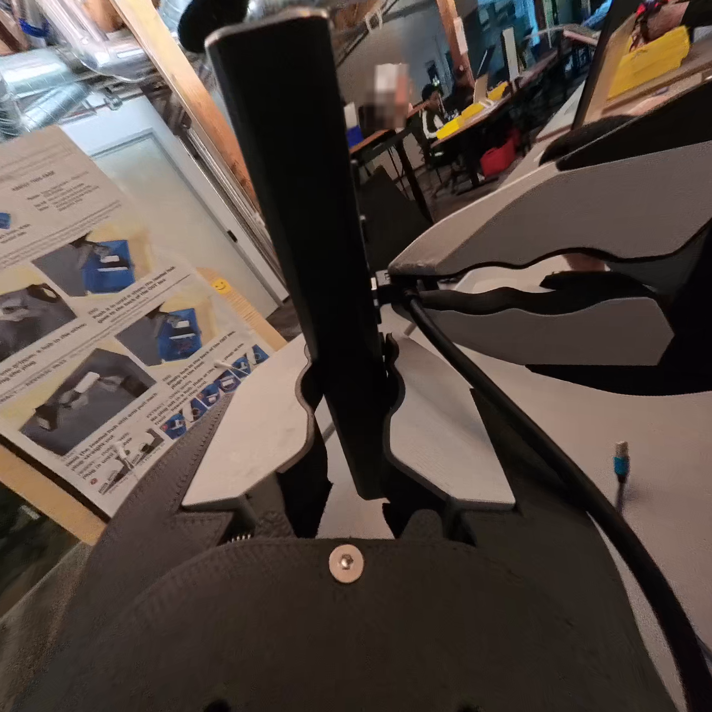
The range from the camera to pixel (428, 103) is 368.5 centimetres.
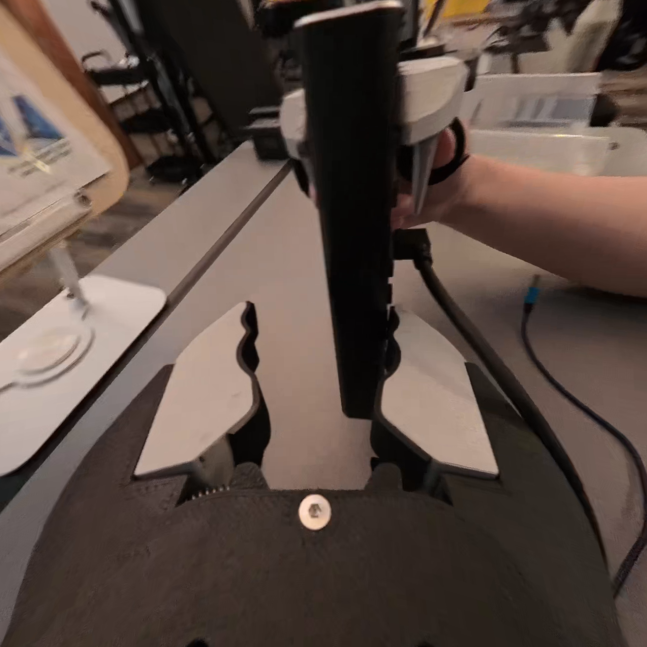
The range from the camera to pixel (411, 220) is 21.6 centimetres.
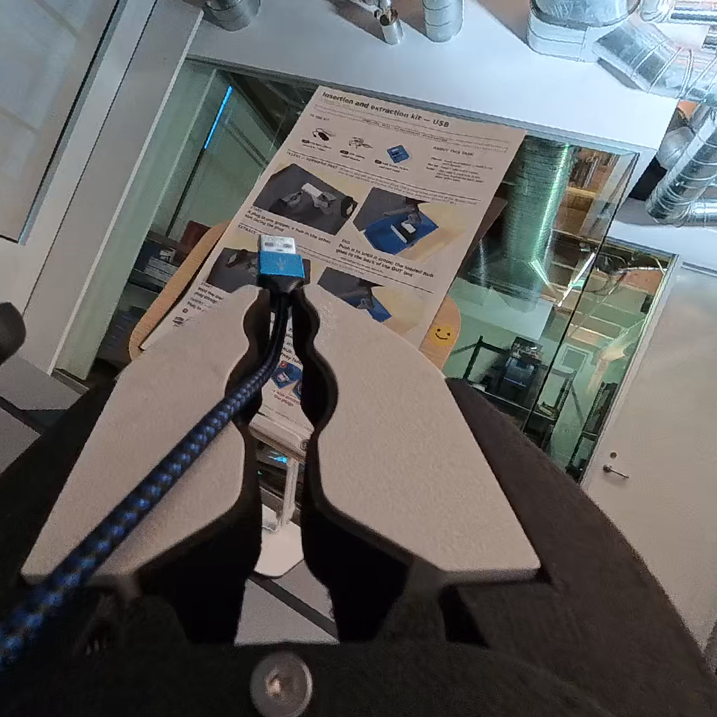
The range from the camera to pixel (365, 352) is 10.3 centimetres.
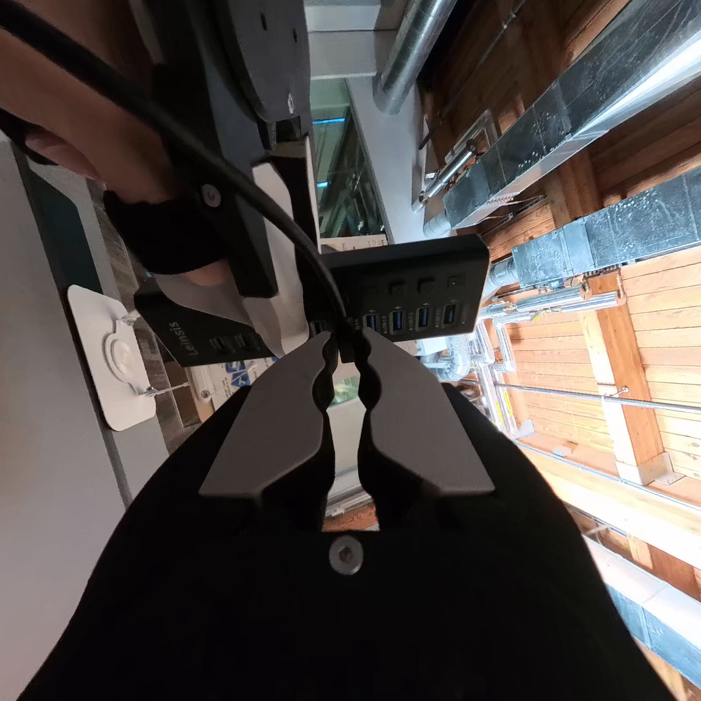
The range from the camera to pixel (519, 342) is 320.2 centimetres.
